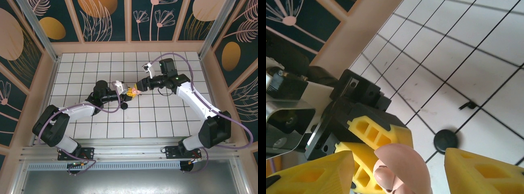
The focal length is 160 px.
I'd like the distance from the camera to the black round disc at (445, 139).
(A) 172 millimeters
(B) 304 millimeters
(B)
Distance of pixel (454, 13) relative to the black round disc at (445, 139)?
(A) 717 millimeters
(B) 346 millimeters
(B)
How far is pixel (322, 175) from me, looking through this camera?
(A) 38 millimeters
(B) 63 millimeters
(B)
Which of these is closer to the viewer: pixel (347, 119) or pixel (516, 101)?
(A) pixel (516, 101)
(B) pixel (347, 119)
(B)
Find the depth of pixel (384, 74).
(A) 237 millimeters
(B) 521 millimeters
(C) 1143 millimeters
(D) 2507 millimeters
(B)
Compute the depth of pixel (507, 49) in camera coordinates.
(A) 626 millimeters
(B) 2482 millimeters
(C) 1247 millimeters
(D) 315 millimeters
(D)
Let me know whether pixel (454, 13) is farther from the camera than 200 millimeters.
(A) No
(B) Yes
(B)
